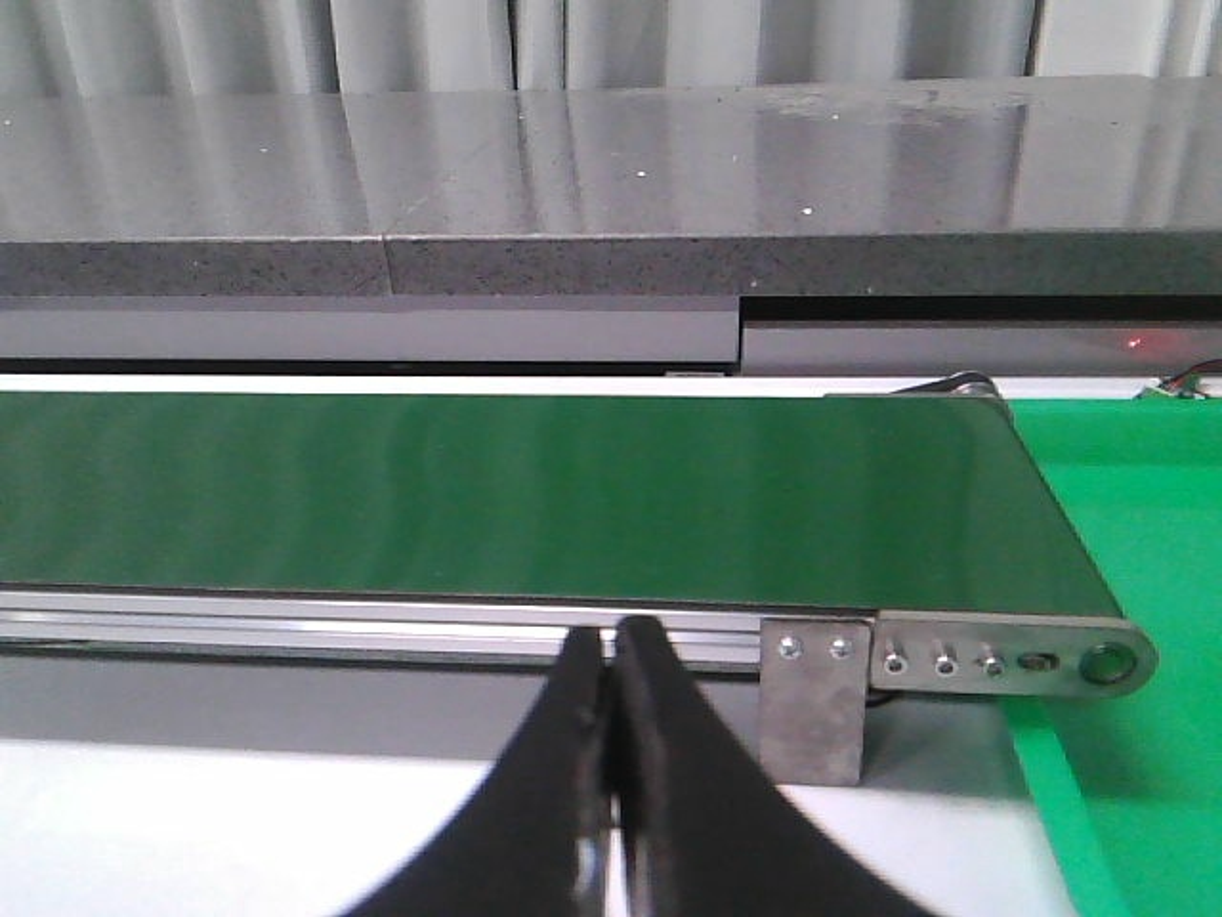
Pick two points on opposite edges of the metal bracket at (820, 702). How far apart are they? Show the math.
True size ≈ 3.3 cm
Edges: (760, 702), (863, 702)
Size in the image = 863 - 760 = 103 px
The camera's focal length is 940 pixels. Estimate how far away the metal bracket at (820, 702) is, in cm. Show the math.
Distance = focal length · true size / size in the image = 940 · 3.3 / 103 = 30.1 cm
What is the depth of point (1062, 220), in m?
0.57
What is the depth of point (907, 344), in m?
0.60
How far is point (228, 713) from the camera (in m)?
0.37
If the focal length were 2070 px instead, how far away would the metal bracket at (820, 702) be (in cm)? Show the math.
Distance = focal length · true size / size in the image = 2070 · 3.3 / 103 = 66.3 cm
